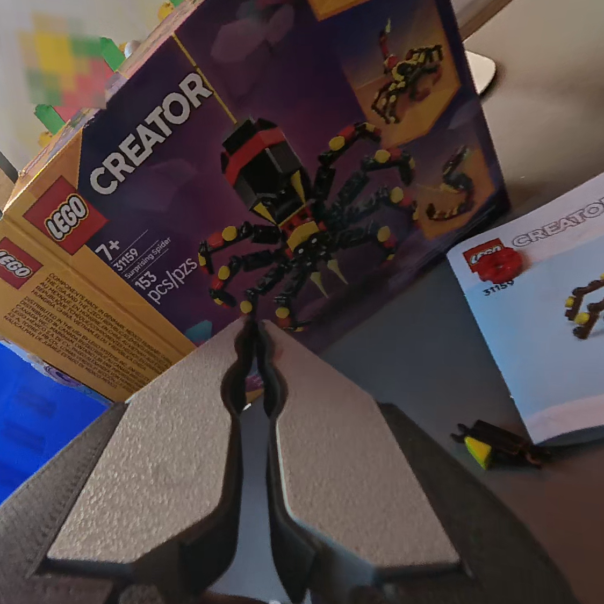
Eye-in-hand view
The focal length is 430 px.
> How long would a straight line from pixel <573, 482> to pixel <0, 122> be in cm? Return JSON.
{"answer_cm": 29.6}
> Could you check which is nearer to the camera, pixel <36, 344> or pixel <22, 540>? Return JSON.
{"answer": "pixel <22, 540>"}
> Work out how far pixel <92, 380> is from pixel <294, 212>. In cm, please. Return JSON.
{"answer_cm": 11.7}
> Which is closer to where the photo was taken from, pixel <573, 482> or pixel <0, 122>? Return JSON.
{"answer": "pixel <573, 482>"}
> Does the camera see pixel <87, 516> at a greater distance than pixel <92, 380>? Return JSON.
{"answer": false}
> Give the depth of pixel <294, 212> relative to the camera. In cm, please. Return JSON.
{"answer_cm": 17.8}
